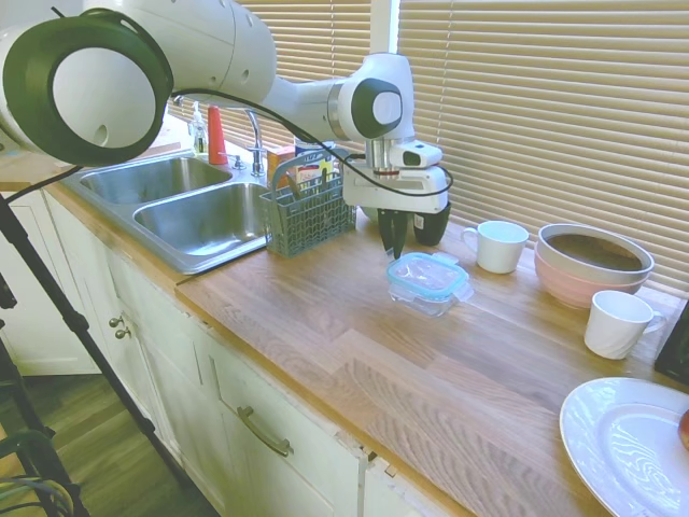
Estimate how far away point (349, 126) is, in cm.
60.9
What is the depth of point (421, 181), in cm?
69.7
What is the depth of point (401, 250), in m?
0.793
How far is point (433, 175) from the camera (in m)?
0.674
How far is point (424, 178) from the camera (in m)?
0.685
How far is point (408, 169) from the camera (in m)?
0.690
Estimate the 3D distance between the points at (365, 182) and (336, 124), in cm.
16.7
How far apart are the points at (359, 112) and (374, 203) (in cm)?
20.8
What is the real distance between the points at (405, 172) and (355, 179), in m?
0.115
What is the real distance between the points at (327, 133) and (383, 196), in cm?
16.4
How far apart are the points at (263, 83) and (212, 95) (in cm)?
5.5
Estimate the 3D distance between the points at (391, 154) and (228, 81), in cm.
32.7
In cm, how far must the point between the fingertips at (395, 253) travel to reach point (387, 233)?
4.6
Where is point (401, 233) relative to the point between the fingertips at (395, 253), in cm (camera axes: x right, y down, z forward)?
0.6, -3.7, -3.1
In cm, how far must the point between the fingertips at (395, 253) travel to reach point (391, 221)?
6.5
